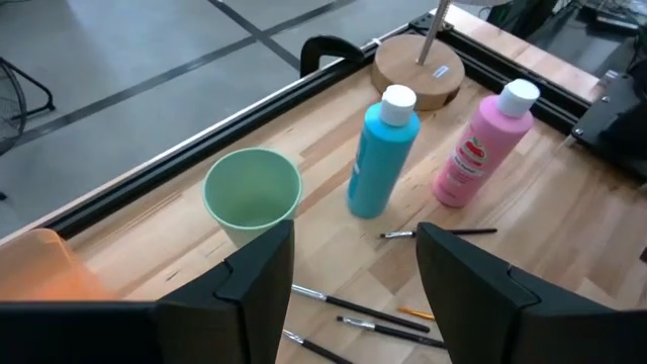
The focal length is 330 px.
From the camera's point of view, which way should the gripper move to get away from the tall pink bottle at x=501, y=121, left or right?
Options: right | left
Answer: left
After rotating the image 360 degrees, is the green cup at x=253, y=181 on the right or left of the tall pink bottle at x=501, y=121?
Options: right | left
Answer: left
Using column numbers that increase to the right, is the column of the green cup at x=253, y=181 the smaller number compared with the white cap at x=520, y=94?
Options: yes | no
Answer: yes
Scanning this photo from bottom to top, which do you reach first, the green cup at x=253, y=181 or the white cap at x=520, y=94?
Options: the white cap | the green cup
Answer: the green cup
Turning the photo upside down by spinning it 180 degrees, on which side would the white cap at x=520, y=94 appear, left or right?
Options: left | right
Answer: left
